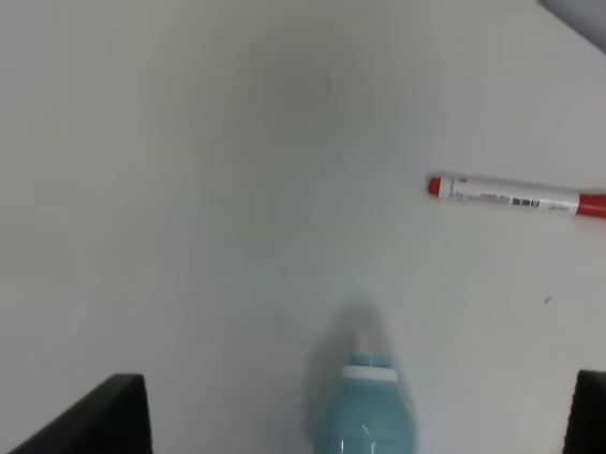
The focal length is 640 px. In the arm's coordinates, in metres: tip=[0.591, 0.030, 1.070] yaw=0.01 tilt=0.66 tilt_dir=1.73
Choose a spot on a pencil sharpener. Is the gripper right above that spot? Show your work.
Pencil sharpener: at (363, 449)
Going straight down, the gripper lands at: (402, 433)
Gap right in the picture ~ -0.022 m
Gap up in the picture ~ -0.009 m
Picture right, in the arm's axes = (cos(yaw), sin(yaw)) = (cos(0.01), sin(0.01)) = (1.000, 0.010)
Picture up, in the arm's axes = (-sin(yaw), cos(yaw)) = (-0.010, 1.000)
Move = gap right * picture right + gap up * picture up = -0.022 * (1.000, 0.010) + (-0.009) * (-0.010, 1.000) = (-0.022, -0.009) m
Target = tip + move = (0.591, 0.030) + (-0.022, -0.009) = (0.569, 0.021) m
Length of the move = sqrt((-0.022)**2 + (-0.009)**2) = 0.024 m
Lined up (within 0.02 m)? 0.024 >= 0.02, so no
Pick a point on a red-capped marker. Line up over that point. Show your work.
Red-capped marker: at (532, 196)
Going straight down, the gripper lands at: (402, 433)
Gap right in the picture ~ 0.097 m
Gap up in the picture ~ 0.164 m
Picture right, in the arm's axes = (cos(yaw), sin(yaw)) = (cos(0.01), sin(0.01)) = (1.000, 0.010)
Picture up, in the arm's axes = (-sin(yaw), cos(yaw)) = (-0.010, 1.000)
Move = gap right * picture right + gap up * picture up = 0.097 * (1.000, 0.010) + 0.164 * (-0.010, 1.000) = (0.095, 0.165) m
Target = tip + move = (0.591, 0.030) + (0.095, 0.165) = (0.686, 0.195) m
Length of the move = sqrt(0.095**2 + 0.165**2) = 0.190 m
Lined up before moving (within 0.02 m)? 0.190 >= 0.02, so no
